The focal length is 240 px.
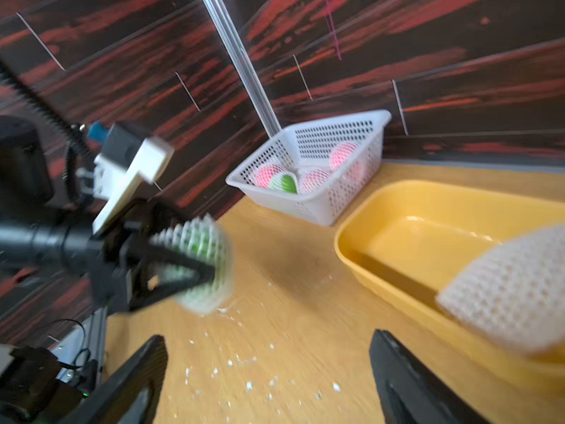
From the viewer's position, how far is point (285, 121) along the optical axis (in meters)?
0.80

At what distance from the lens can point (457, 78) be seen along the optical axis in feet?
1.26

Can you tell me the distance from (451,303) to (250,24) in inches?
28.22

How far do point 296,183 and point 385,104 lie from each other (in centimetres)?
23.1

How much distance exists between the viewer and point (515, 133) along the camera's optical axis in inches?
15.01

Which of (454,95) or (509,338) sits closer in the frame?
(509,338)

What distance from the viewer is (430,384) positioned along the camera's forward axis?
2.80 inches

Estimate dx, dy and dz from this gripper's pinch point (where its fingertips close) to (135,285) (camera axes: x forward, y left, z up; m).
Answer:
(0.098, 0.120, -0.009)

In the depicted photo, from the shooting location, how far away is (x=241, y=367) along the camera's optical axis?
338 millimetres

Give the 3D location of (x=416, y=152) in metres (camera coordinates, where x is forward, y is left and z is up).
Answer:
(0.520, -0.278, 0.116)

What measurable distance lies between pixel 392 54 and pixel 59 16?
720mm

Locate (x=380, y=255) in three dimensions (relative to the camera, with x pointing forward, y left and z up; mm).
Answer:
(369, -145, -60)

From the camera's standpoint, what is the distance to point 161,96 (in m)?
0.65

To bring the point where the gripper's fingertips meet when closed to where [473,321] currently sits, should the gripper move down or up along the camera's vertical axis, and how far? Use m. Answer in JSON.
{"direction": "down", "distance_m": 0.041}

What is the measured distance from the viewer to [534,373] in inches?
7.30

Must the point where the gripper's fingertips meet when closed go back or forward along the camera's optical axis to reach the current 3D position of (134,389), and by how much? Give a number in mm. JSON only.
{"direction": "back", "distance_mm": 19}

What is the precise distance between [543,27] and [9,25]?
91.3cm

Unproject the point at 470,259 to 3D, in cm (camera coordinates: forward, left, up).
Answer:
(30.8, -22.7, -5.3)

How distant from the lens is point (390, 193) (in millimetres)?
378

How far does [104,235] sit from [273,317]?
0.885 feet

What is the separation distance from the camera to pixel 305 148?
0.70 m

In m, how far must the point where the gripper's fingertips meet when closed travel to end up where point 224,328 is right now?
0.35

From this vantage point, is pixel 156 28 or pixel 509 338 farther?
pixel 156 28

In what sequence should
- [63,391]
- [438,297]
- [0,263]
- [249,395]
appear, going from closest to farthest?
[0,263] → [438,297] → [249,395] → [63,391]

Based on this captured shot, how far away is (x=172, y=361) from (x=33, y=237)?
1.021ft

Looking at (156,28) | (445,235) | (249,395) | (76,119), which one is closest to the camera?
(249,395)
